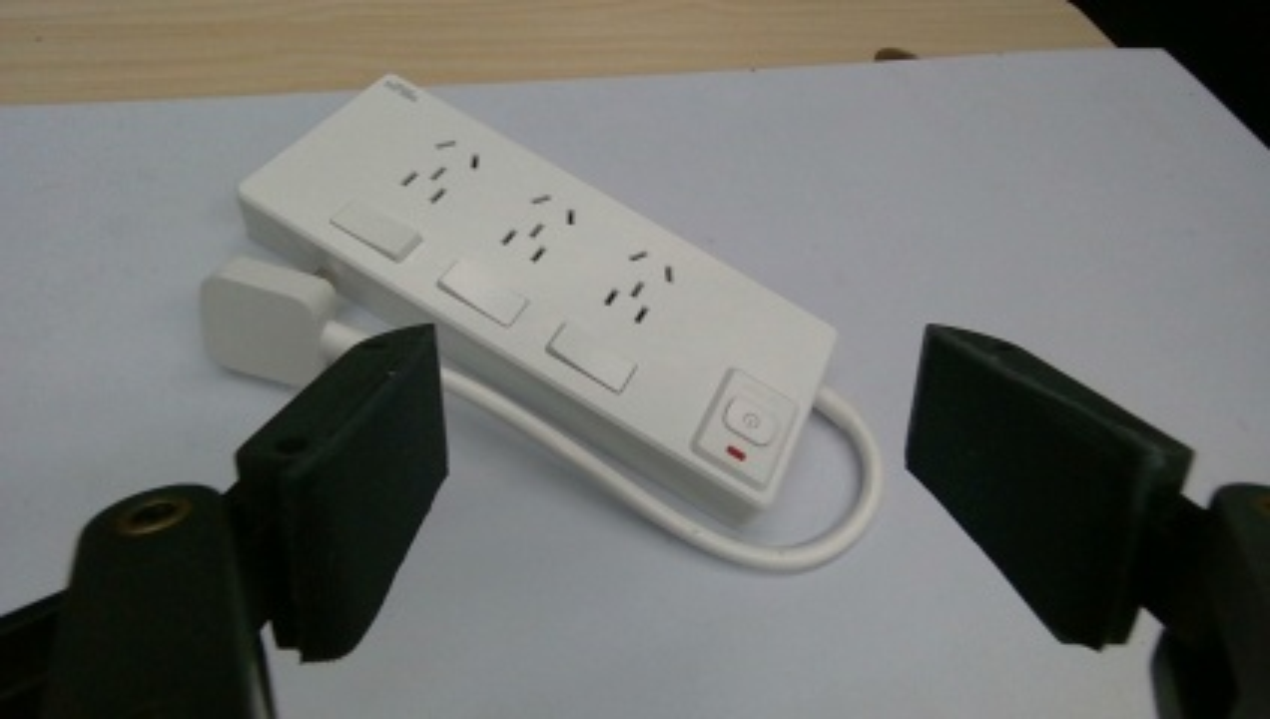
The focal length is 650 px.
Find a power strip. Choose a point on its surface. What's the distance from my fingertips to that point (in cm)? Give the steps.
Where the fingertips would meet: pixel (693, 371), depth ≈ 11.2 cm
Power strip: pixel (588, 313), depth ≈ 23.2 cm
Ahead = object depth − fingertip depth = 23.2 − 11.2 = 12.0 cm
Right of the fingertips ≈ -2.7 cm
Down from the fingertips ≈ -1.9 cm
Total distance = √(ahead² + right² + down²) = √(12.0² + (-2.7)² + (-1.9)²) = 12.4 cm
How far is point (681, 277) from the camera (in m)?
0.250
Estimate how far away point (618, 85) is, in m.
0.334
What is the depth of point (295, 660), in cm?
18.2
